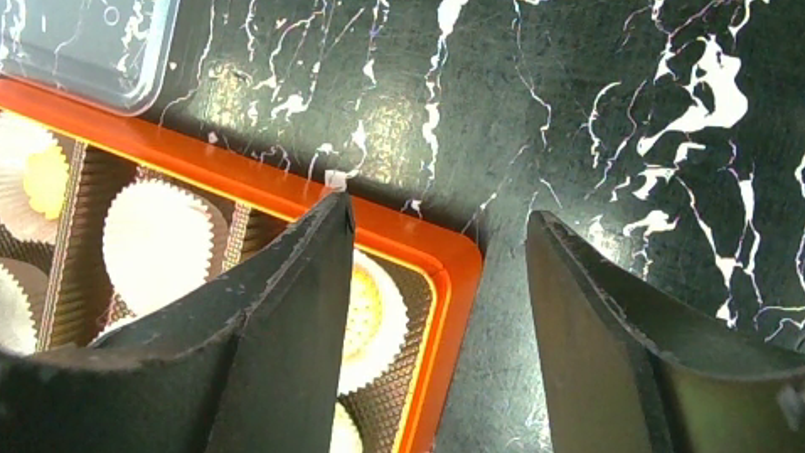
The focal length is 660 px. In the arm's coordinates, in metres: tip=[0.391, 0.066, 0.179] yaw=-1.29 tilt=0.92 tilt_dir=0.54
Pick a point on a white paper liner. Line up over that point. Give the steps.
White paper liner: at (165, 234)
Going straight down, the gripper lands at: (550, 181)
Error right in the picture ≈ -0.192 m
Error up in the picture ≈ -0.029 m
Picture right, in the arm's axes = (cos(yaw), sin(yaw)) = (cos(-1.29), sin(-1.29)) = (0.277, -0.961)
Picture up, in the arm's axes = (-sin(yaw), cos(yaw)) = (0.961, 0.277)
Move = error right × picture right + error up × picture up = -0.192 × (0.277, -0.961) + (-0.029) × (0.961, 0.277) = (-0.081, 0.176) m
New position = tip + move = (0.391, 0.066) + (-0.081, 0.176) = (0.310, 0.242) m
Distance to move = √((-0.081)² + 0.176²) = 0.194 m
Already lined up (within 0.02 m)? 0.194 ≥ 0.02, so no
